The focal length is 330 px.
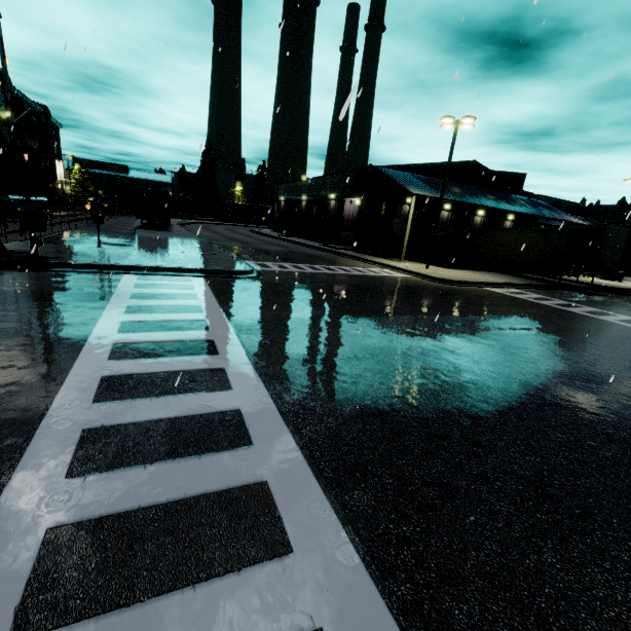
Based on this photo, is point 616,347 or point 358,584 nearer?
point 358,584

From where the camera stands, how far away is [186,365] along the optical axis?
5.79 meters

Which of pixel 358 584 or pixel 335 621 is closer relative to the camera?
pixel 335 621

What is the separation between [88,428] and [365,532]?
11.1 ft

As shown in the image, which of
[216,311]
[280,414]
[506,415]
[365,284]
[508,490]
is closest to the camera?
[508,490]

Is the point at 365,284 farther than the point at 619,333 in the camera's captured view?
Yes

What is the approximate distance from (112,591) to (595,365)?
34.5 feet

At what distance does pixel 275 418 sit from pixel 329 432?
764 mm

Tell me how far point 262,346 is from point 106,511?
14.2 feet

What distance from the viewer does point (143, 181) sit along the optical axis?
77.2m

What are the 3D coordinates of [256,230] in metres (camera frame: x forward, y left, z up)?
(54.22, 9.75, 13.91)

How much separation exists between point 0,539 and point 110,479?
83cm

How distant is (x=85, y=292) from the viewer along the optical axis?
9.46 metres

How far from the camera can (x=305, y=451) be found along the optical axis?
397cm

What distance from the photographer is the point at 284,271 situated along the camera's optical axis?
17345mm

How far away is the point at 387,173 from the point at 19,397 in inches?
1190

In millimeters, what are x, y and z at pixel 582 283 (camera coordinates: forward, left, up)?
(28122, -22578, 2718)

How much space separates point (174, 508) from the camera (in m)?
3.01

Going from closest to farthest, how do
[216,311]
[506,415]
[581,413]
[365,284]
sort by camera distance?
1. [506,415]
2. [581,413]
3. [216,311]
4. [365,284]

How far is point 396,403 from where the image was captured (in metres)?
5.36

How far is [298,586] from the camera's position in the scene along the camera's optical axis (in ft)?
8.15

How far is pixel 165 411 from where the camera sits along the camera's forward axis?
14.5ft

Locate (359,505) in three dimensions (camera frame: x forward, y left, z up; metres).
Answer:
(3.29, -0.44, -1.91)
